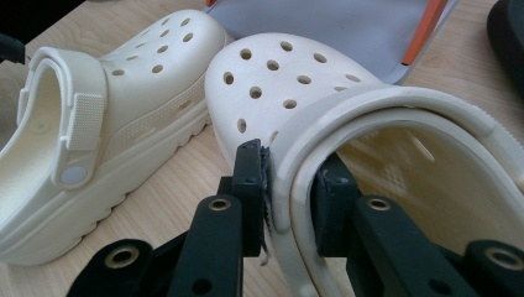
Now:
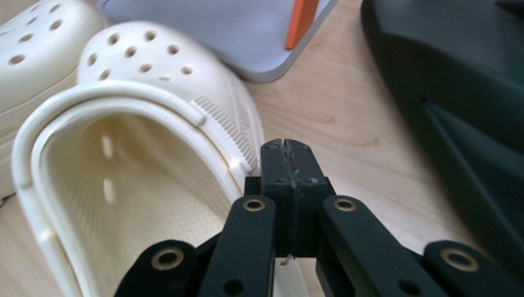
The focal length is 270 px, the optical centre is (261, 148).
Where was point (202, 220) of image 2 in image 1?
hidden
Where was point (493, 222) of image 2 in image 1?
out of view
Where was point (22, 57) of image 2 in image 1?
[162, 66]
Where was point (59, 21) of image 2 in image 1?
[191, 34]
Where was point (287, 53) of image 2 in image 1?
[404, 69]
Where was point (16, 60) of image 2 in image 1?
[158, 68]
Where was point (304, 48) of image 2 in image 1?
[417, 63]
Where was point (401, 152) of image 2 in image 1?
out of view
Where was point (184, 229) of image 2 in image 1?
hidden
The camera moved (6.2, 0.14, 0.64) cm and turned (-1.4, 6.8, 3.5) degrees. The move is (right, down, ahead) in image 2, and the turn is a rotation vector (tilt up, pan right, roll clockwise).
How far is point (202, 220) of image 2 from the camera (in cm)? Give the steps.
Same point in image 1: hidden, so can't triangulate
Depth ~ 16.3 cm
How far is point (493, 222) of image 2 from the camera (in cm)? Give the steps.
Same point in image 1: out of view, so can't triangulate
Depth ~ 13.0 cm
